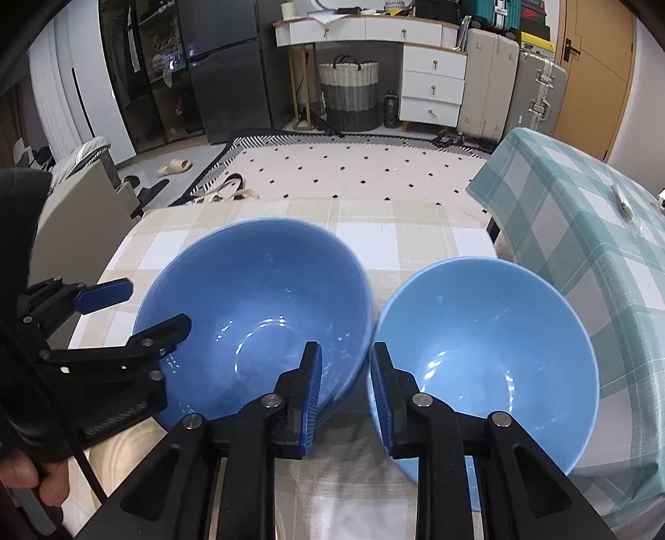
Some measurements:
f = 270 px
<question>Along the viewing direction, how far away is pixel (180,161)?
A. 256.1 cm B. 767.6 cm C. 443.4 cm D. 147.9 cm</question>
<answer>D</answer>
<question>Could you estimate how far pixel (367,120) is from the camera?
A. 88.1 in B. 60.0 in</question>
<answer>B</answer>
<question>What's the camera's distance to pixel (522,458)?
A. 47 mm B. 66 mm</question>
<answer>A</answer>
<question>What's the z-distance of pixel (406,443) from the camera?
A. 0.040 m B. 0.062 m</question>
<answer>B</answer>
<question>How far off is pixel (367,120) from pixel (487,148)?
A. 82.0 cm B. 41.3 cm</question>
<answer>A</answer>
